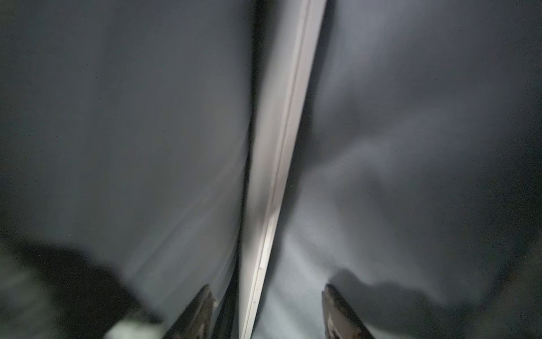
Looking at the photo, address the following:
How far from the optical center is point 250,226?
14.5 cm

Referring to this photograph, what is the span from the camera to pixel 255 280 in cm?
14.3

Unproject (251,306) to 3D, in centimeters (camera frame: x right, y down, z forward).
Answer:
(-1.4, 9.9, 15.6)

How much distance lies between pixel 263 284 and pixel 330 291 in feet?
0.253

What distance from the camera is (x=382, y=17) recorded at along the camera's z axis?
5.6cm

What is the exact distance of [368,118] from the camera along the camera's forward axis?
0.071 m

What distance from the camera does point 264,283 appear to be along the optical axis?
0.147 metres

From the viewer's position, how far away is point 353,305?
102 millimetres

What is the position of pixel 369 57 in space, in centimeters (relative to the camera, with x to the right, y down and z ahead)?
(3.3, -3.6, 6.2)

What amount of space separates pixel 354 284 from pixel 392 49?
0.099m

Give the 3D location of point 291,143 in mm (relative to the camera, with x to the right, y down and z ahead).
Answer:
(12, -15, 95)

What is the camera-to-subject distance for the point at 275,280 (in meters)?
0.138

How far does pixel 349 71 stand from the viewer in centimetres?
6.8

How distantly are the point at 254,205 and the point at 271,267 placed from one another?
0.144 ft

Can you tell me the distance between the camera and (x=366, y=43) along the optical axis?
6.1 cm
